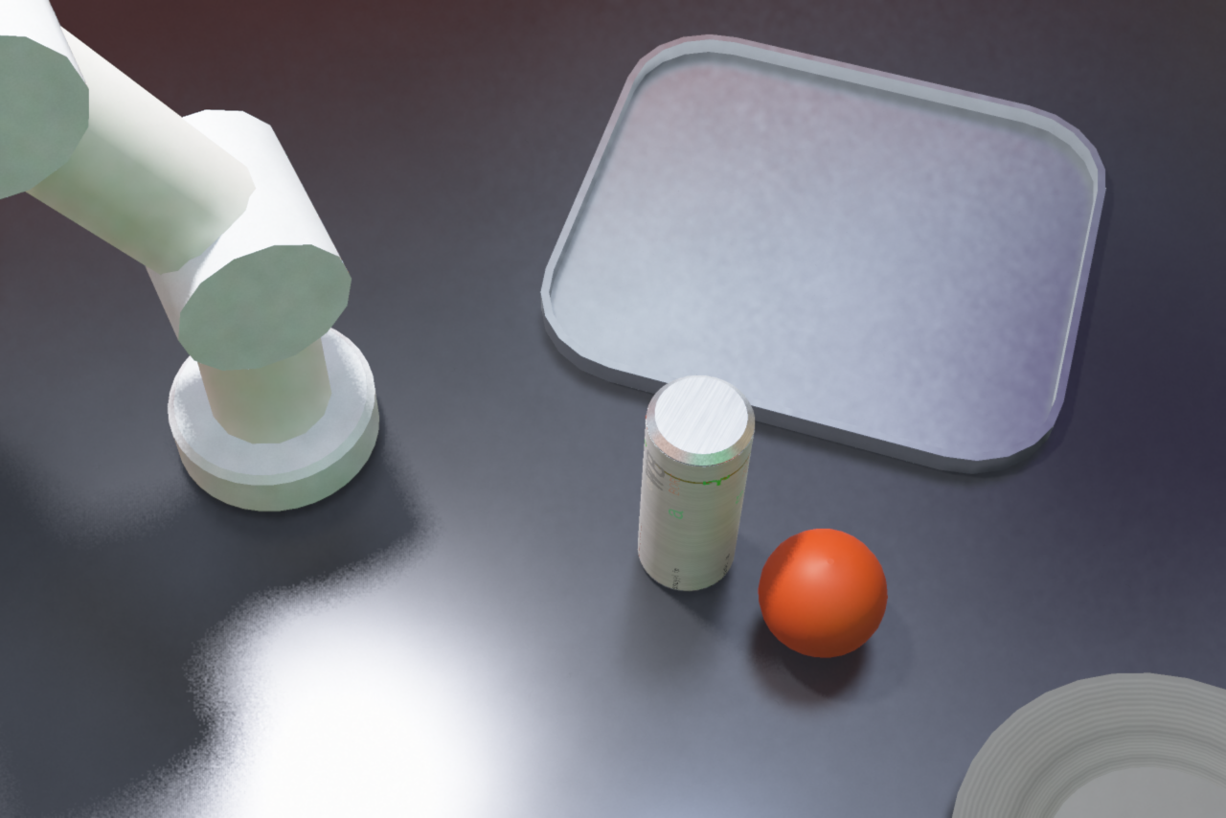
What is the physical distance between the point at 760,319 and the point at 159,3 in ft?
1.572

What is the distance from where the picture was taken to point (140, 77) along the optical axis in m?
1.146

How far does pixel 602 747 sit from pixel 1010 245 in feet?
1.370

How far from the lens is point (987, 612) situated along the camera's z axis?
935 mm

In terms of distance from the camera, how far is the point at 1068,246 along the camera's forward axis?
1.077 m

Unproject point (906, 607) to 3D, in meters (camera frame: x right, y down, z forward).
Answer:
(0.158, 0.107, 0.936)

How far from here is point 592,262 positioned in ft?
3.483

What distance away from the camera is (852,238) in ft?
3.535

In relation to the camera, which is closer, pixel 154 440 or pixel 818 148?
pixel 154 440

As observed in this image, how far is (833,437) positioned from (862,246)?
0.145 m

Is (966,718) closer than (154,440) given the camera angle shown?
Yes

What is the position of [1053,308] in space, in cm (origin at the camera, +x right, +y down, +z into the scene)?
(26.6, -6.0, 104.9)

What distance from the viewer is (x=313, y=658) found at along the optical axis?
91.1cm

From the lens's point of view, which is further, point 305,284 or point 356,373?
point 356,373

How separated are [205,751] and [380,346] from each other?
0.266m

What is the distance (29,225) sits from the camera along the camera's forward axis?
1.073m

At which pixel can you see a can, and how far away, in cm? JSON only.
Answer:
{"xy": [693, 481], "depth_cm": 84.2}

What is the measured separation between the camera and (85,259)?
1.059 metres
